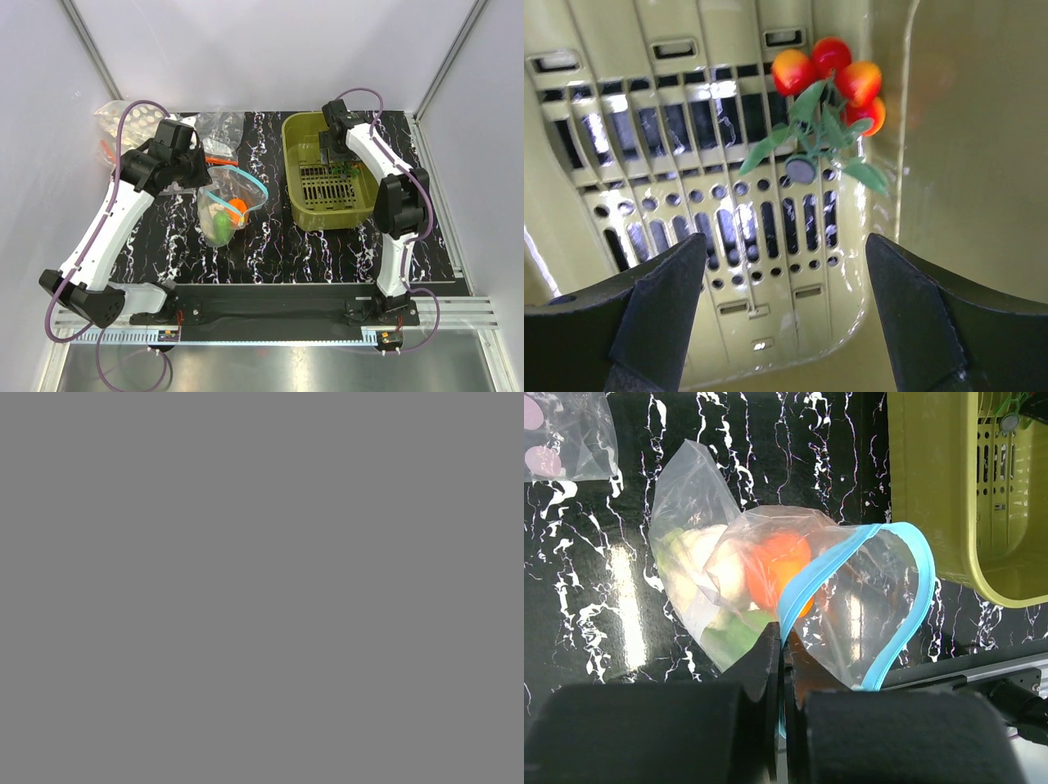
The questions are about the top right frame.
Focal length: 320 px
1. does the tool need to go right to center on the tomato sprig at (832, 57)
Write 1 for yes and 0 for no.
1
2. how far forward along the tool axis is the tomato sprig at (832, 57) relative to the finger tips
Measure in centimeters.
Approx. 9.6 centimeters
